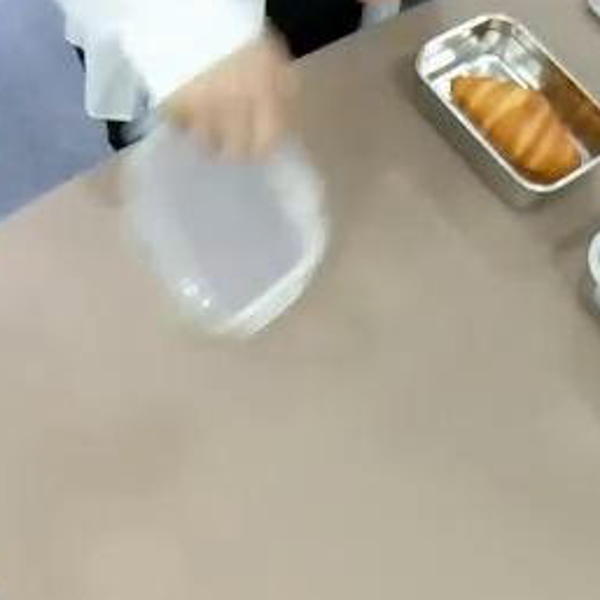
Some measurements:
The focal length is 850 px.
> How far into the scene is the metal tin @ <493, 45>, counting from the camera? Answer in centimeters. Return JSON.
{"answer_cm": 78.5}
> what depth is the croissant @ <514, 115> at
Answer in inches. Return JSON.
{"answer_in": 29.0}
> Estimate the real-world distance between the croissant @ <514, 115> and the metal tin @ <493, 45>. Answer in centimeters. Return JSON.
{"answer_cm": 10.5}
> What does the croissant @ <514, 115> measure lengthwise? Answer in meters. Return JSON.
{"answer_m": 0.125}
